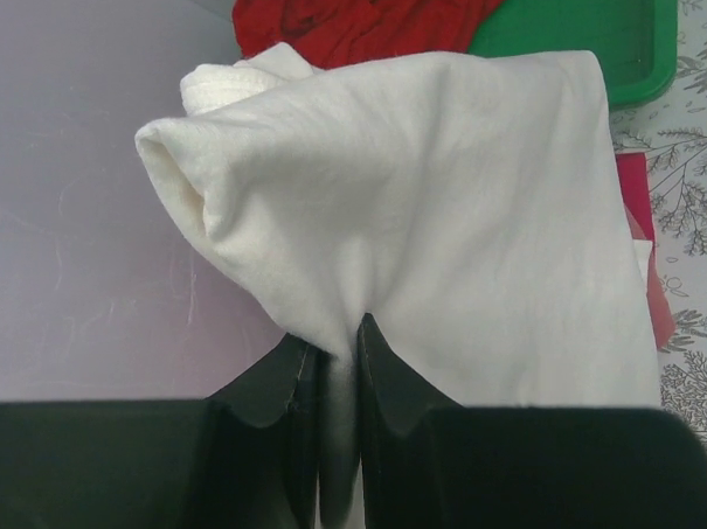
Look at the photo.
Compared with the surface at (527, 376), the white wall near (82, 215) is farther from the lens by 157 mm.
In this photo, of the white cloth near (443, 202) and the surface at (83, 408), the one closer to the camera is the surface at (83, 408).
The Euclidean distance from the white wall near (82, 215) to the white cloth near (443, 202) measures 306 mm.
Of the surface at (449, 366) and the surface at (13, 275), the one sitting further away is the surface at (13, 275).
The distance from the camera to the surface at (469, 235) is 175 mm.
